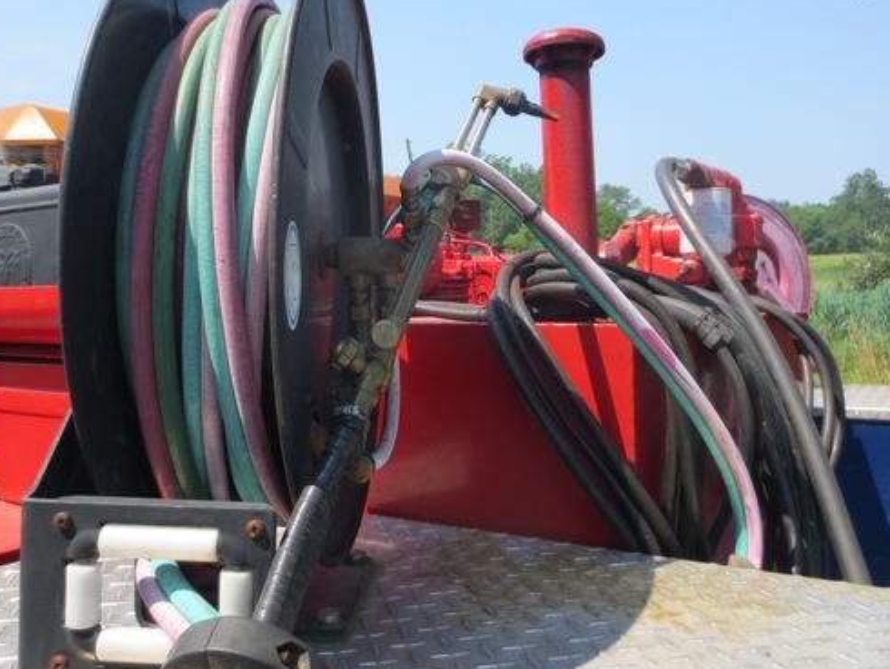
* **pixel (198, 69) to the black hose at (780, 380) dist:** 72 cm
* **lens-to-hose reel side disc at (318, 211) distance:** 99 cm
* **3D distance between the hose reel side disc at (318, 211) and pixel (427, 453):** 37 cm
